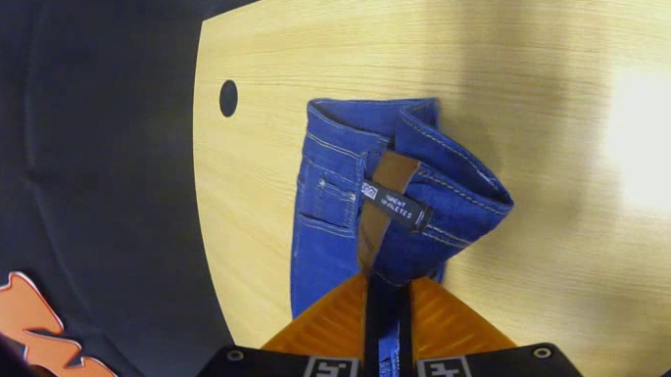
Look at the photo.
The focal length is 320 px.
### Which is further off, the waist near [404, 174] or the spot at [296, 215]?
The spot at [296, 215]

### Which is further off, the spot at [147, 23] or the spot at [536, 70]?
The spot at [147, 23]

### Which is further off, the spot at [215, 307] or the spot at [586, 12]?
The spot at [215, 307]

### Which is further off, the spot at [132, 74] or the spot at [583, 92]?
The spot at [132, 74]

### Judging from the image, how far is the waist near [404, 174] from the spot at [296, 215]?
0.20 metres

